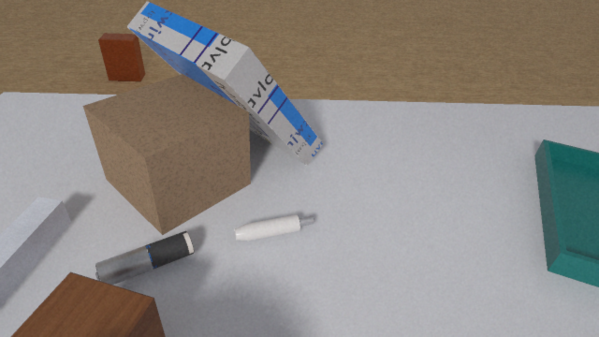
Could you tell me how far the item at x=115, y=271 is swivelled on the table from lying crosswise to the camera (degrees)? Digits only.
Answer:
31
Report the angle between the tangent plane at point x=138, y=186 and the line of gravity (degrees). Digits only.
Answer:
0
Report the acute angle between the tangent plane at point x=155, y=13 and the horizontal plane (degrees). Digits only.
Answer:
38
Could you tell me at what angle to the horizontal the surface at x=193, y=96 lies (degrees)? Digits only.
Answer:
0
